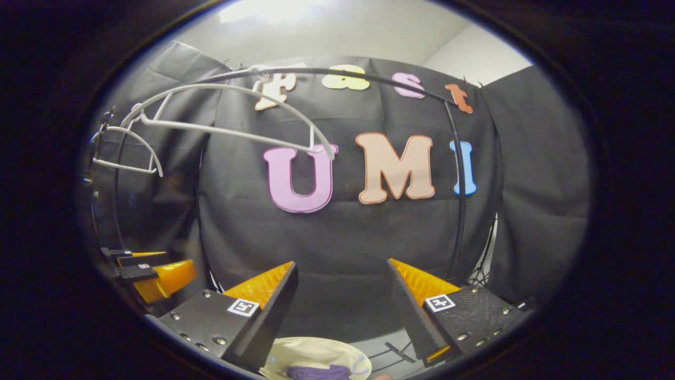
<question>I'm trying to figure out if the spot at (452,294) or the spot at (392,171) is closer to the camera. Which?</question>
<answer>Between the spot at (392,171) and the spot at (452,294), the nearer to the camera turns out to be the spot at (452,294).</answer>
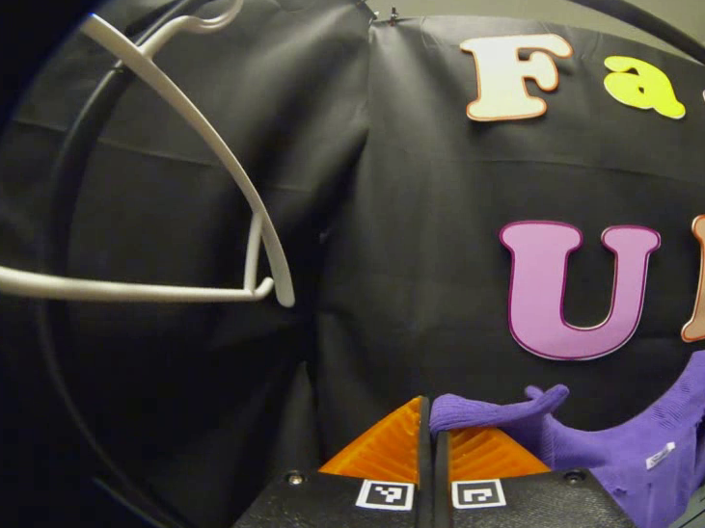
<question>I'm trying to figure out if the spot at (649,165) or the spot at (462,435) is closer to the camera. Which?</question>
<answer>Between the spot at (462,435) and the spot at (649,165), the nearer to the camera turns out to be the spot at (462,435).</answer>
